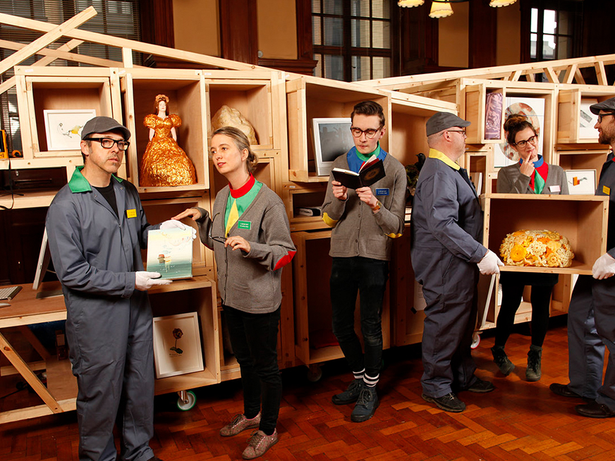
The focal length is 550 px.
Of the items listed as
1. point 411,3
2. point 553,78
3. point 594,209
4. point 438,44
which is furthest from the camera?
point 438,44

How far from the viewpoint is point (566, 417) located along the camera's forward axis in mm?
3148

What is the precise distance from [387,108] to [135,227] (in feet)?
5.97

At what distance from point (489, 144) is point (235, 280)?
8.26 ft

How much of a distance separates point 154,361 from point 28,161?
4.36ft

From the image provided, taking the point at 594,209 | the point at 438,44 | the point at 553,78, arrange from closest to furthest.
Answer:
the point at 594,209 < the point at 553,78 < the point at 438,44

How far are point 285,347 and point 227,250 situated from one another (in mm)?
1150

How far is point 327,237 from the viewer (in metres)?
3.53

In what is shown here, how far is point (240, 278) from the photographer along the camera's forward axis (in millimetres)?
2638

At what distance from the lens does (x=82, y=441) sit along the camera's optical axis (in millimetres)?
2532

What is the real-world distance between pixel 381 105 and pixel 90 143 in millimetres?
1920

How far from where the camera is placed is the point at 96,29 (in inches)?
257

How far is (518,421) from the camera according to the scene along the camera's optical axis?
311 cm

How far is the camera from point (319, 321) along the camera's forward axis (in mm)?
4180

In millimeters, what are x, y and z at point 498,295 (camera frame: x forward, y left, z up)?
(4391, -1534, -524)

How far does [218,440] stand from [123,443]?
0.52 metres

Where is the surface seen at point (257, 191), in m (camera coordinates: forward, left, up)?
(2.68, 0.24, 0.19)

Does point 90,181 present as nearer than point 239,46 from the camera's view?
Yes

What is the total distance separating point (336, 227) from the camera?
3.17 meters

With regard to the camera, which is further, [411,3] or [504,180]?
[411,3]

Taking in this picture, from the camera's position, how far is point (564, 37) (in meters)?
9.51

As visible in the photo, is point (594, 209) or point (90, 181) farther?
point (594, 209)

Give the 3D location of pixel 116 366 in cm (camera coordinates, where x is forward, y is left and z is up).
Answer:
(252, 88, -63)
